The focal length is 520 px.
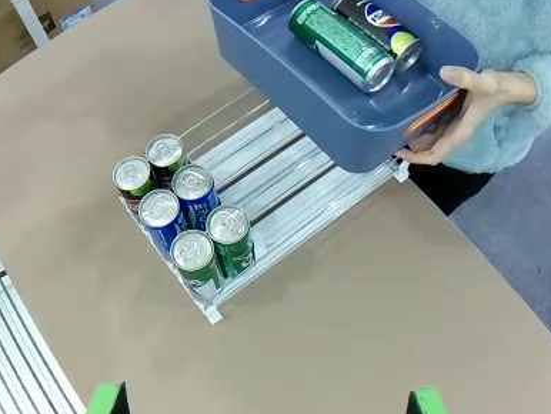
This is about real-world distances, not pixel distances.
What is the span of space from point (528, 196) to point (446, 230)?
49.43 inches

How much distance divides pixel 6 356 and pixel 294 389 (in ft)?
1.746

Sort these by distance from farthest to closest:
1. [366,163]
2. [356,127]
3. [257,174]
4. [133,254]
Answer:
[257,174], [133,254], [366,163], [356,127]

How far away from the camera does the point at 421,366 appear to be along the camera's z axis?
2.184 feet

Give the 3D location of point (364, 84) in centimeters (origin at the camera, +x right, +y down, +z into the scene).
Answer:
(9.9, -13.7, 55.8)

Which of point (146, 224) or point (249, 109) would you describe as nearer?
point (146, 224)

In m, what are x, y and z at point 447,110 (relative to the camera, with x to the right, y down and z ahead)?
(0.192, -0.110, 0.549)

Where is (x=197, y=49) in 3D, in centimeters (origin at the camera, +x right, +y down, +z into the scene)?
(-14.2, -29.6, 92.4)

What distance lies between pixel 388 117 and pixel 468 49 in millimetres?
121

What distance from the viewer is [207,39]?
3.072ft

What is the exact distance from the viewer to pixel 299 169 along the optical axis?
2.622 ft

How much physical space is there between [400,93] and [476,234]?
4.266 ft

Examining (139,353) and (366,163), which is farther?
(139,353)

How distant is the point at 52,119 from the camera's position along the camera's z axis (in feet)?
2.843

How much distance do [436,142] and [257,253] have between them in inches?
12.02

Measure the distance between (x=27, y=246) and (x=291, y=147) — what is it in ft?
1.485

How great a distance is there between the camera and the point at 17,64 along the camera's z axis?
933mm

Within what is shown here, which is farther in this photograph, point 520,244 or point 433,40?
point 520,244

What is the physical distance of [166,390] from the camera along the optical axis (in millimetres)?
659

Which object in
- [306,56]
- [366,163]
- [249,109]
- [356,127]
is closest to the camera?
[356,127]

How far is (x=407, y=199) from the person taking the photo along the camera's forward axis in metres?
0.776

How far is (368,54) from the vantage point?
548mm

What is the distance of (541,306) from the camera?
1618 millimetres
